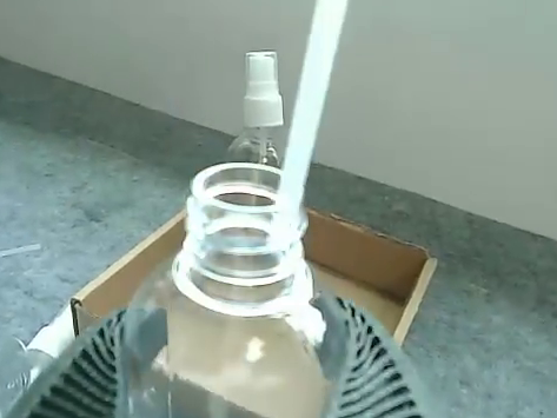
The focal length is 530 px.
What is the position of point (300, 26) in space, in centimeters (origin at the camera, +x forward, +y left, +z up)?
(44.7, -1.9, 15.4)

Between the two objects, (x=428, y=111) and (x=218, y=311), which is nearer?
(x=218, y=311)

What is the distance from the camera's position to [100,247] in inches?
14.40

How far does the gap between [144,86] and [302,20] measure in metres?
0.19

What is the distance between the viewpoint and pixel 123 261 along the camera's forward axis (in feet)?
0.97

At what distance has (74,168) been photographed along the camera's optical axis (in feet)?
1.46

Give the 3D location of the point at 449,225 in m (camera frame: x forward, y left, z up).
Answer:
(0.437, -0.138, -0.013)

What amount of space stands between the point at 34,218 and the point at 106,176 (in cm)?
7.5

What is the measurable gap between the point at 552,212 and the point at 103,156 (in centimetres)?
37.6

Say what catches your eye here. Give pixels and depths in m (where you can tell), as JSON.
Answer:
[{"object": "clear plastic bottle", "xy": [240, 245]}, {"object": "cardboard box", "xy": [384, 263], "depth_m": 0.352}, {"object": "capped bottle", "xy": [260, 111], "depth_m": 0.298}, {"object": "thin dip tube", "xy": [319, 62]}]

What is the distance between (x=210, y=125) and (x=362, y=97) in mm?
163

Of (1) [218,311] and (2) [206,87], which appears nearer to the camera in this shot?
(1) [218,311]

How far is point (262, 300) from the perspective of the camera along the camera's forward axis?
3.74 inches

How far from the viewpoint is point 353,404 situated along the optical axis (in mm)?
91

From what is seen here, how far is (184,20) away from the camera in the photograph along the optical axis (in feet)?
1.61

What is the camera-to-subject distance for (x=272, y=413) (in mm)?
92

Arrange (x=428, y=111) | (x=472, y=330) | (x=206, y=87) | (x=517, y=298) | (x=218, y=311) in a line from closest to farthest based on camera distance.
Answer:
(x=218, y=311) < (x=472, y=330) < (x=517, y=298) < (x=428, y=111) < (x=206, y=87)

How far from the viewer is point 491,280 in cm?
38.6
